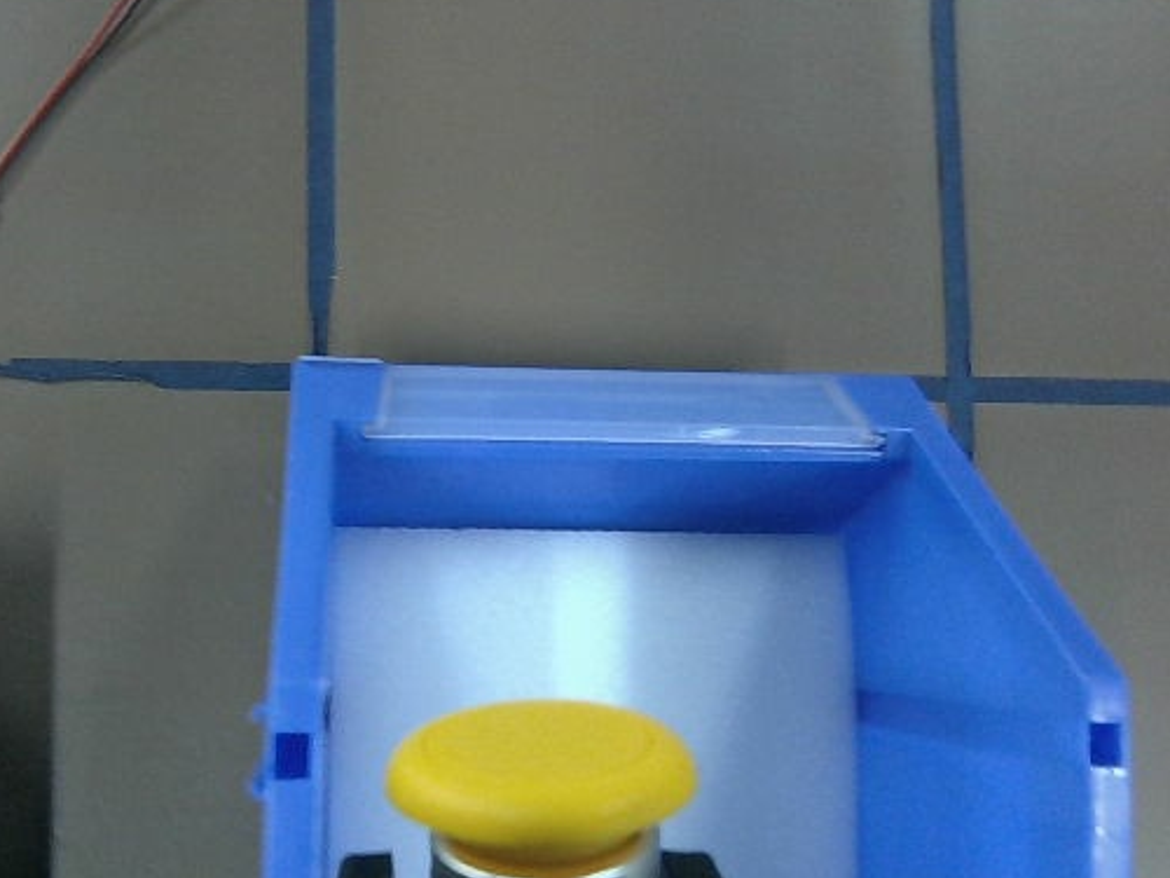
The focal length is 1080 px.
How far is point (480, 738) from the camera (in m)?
0.150
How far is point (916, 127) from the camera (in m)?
0.411
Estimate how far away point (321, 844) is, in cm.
23.9
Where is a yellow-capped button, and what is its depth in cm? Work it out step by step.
Location: (537, 785)
Edge pixels: (397, 803), (694, 766)
Span in pixels = √((694 − 397)² + (803 − 766)²) = 299 px
Real span ≈ 3.9 cm
Distance from the camera = focal length × real span / span in pixels = 1080 × 3.9 / 299 = 14.1 cm
